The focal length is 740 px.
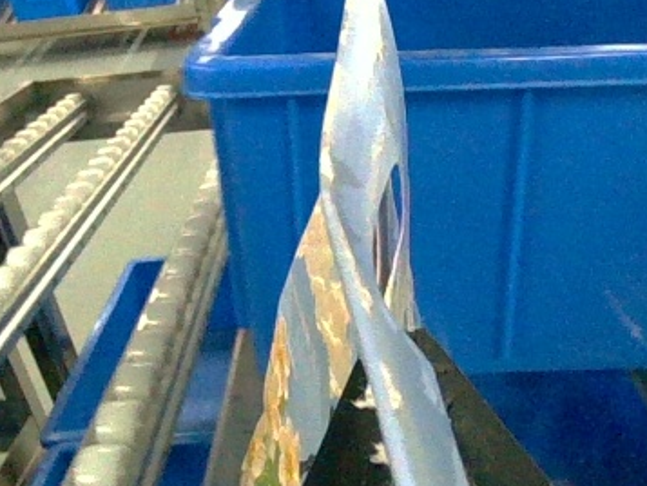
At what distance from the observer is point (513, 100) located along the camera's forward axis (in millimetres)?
316

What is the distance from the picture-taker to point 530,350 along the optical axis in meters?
0.38

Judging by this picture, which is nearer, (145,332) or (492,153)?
(492,153)

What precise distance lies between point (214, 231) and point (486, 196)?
0.38 meters

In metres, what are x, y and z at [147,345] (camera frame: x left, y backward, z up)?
(0.117, -0.496, -0.068)

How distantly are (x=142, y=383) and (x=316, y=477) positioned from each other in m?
0.41

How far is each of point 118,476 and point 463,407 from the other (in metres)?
0.35

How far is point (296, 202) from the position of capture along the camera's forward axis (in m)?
0.35

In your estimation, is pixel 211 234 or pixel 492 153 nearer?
pixel 492 153

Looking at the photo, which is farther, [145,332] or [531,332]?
[145,332]

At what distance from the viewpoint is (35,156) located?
0.96m

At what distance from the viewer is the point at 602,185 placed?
33.6cm

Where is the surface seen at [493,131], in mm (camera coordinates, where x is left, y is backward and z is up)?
(-76, -323, 50)

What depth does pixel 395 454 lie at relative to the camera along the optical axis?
7.2 cm

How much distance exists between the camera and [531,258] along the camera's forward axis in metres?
0.36

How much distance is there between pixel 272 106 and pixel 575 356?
203 millimetres

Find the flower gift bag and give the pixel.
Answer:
(361, 160)

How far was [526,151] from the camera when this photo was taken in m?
0.33
